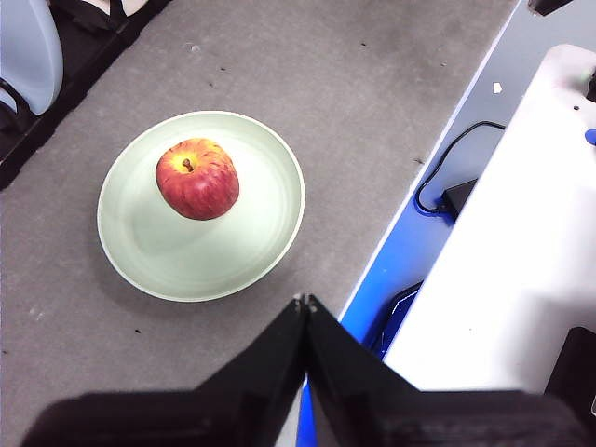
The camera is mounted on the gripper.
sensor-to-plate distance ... 0.41 metres.
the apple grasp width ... 0.07 metres.
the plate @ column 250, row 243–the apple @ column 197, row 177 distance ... 0.08 metres.
